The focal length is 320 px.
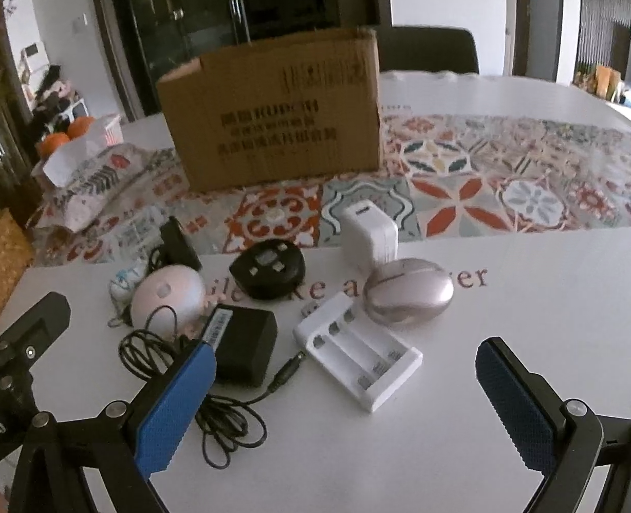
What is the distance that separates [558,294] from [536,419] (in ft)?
0.634

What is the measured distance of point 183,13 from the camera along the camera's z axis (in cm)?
122.7

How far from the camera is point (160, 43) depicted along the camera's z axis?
134.5 centimetres

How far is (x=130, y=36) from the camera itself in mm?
1282

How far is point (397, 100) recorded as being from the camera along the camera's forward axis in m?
0.510

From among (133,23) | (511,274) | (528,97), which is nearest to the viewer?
(511,274)

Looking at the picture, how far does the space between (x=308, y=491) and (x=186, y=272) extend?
181mm

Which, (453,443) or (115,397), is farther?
(115,397)

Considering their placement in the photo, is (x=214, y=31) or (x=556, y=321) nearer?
(x=556, y=321)

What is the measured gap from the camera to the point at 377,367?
0.605 ft

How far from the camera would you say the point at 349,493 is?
0.139 meters

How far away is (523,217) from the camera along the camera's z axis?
10.24 inches

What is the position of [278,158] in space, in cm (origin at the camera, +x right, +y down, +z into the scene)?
(-4.2, -10.6, 33.3)

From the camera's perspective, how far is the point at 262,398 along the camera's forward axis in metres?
0.175

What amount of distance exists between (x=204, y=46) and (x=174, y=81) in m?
1.550

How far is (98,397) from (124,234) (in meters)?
0.216

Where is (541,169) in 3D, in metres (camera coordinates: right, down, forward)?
(0.280, -0.109, 0.311)

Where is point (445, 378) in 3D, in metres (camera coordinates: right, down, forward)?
(0.080, 0.077, 0.177)

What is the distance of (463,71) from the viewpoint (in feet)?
2.395

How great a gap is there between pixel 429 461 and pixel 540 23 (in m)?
3.942

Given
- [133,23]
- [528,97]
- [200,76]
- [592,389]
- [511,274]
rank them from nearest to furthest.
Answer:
[592,389]
[511,274]
[200,76]
[528,97]
[133,23]

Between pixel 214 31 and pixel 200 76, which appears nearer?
pixel 200 76

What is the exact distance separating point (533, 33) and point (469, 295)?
12.841 ft
